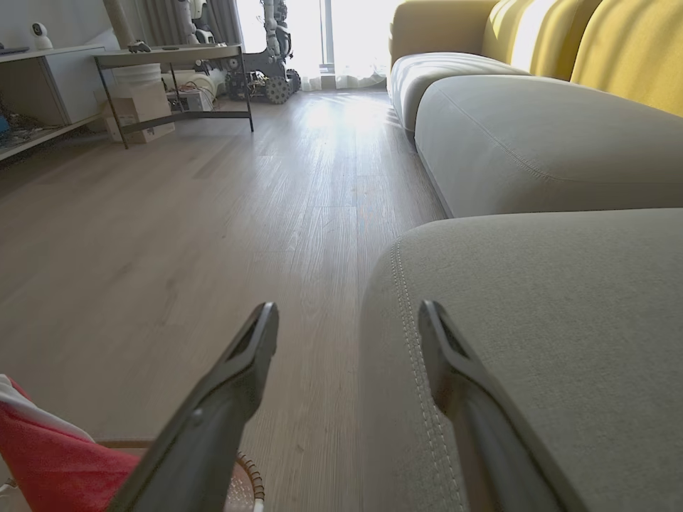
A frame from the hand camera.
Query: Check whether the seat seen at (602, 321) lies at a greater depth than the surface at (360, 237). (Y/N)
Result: N
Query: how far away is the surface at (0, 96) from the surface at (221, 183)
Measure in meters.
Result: 1.32 metres
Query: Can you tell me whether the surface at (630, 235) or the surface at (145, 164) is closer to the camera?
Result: The surface at (630, 235)
